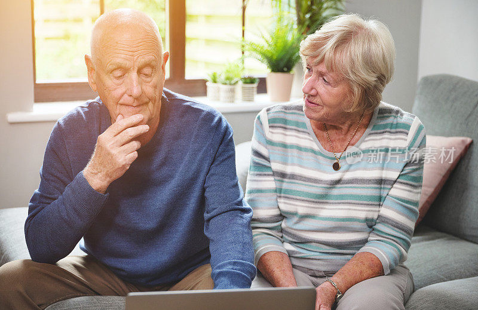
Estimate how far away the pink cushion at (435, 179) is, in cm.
222.5
